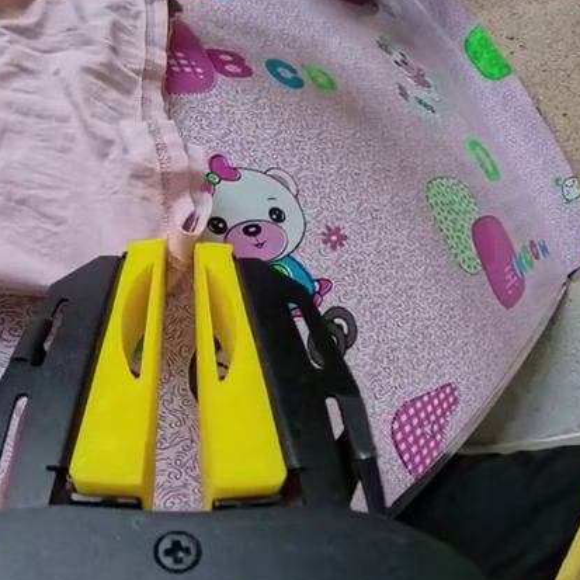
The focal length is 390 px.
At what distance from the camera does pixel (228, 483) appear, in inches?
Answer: 2.6 inches
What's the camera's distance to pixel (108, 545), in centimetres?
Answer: 4.6 centimetres
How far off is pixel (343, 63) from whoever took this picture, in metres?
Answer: 0.422 metres
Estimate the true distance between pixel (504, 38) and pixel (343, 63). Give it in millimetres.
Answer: 489 millimetres
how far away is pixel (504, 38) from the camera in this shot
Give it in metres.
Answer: 0.642 metres
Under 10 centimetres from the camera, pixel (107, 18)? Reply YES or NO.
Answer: NO
